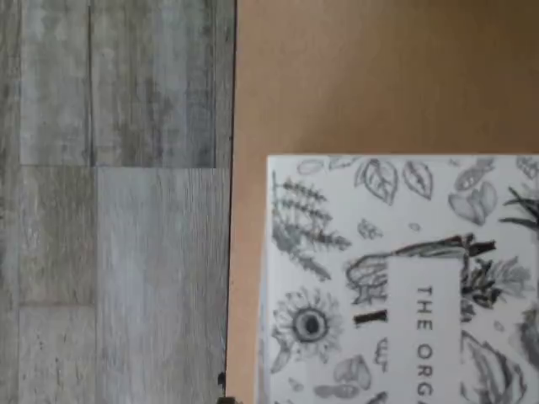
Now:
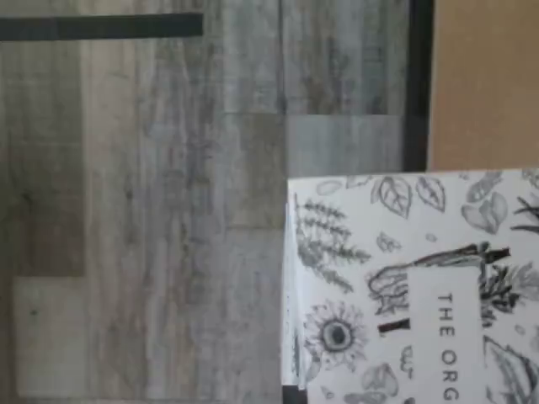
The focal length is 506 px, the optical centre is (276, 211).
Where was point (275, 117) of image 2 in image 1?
[82, 170]
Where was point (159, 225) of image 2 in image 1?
out of view
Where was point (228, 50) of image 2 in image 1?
[26, 91]
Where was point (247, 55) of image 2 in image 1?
[48, 97]
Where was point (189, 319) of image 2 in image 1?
out of view
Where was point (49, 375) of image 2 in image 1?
out of view
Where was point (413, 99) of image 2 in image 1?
hidden
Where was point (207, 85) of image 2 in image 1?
[0, 131]
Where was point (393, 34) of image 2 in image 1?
[222, 76]
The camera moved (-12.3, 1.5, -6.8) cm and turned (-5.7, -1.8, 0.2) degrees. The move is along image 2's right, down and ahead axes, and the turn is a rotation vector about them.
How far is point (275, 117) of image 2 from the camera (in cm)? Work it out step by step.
Match in image 1: (82, 170)
Lens distortion: small
With the camera's turn undone = (82, 170) rotated by (5.7, 1.8, -0.2) degrees = (97, 120)
Parallax in x = 97 - 275 = -178 px
Pixels from centre = 97 - 276 = -179 px
Depth = (focal length * move right - pixels from centre * move ahead) / parallax = (506 * (-12.3) - (-179) * (-6.8)) / (-178) = (-6223.8 - 1217.2) / (-178) = -7441 / (-178) = 41.8 cm
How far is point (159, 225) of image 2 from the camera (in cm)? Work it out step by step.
Match in image 1: out of view, so can't triangulate
Estimated depth ~ 43.2 cm
